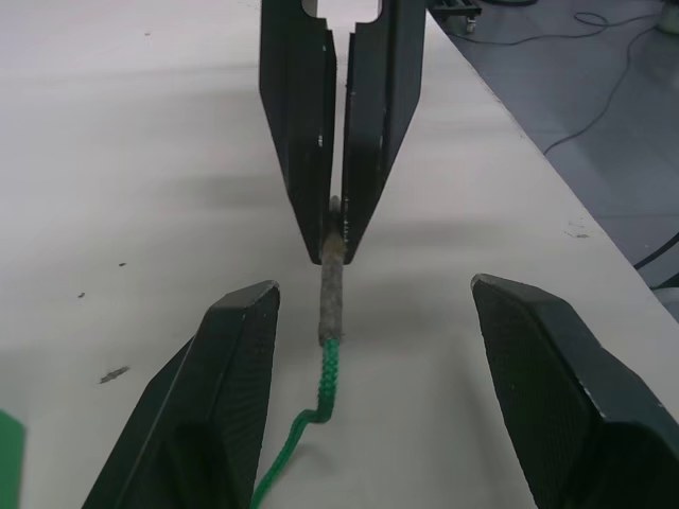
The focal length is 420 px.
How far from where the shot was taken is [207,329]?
69 mm

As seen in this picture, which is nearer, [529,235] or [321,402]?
[321,402]

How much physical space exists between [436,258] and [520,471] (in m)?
0.07

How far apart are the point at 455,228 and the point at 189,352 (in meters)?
0.11

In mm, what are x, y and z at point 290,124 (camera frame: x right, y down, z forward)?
(-11, -27, 87)

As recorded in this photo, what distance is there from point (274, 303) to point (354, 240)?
23mm

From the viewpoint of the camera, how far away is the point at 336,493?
3.67 inches

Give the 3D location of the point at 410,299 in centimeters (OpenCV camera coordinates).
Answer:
(2.1, 1.4, 12.8)

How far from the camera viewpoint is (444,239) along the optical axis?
147 millimetres

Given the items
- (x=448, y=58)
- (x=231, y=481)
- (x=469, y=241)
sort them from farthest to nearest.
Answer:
(x=448, y=58) → (x=469, y=241) → (x=231, y=481)

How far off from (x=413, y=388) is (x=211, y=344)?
0.06m

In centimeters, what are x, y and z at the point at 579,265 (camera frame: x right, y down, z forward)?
(8.0, 0.4, 14.0)

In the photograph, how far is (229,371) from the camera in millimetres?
63

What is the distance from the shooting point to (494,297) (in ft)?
0.28

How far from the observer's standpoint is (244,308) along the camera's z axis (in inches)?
2.92

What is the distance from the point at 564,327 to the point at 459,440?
4.8 cm

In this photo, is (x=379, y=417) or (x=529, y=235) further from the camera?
(x=529, y=235)

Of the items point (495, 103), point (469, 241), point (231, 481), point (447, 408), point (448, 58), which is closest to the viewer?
point (231, 481)

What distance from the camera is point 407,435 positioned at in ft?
0.33

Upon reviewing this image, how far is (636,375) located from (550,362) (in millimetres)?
11

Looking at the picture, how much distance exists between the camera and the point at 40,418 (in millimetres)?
106

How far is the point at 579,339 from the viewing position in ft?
0.21

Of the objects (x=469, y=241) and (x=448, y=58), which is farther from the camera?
(x=448, y=58)
